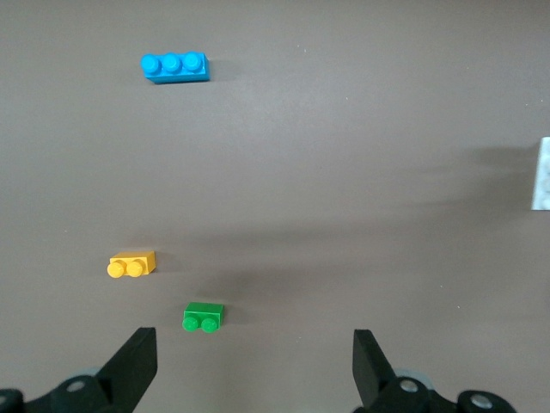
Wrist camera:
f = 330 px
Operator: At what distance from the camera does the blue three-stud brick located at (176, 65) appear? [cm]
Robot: Estimated at 50.0 cm.
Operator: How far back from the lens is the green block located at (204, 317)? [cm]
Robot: I'd say 57.0 cm.
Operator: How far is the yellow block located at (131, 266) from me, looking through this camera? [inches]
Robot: About 21.5 in.
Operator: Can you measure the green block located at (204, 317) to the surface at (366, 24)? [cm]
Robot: They're about 55.7 cm apart.
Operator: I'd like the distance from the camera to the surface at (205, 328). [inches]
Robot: The surface at (205, 328) sits about 22.2 in away.
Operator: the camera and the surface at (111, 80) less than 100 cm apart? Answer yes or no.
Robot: Yes
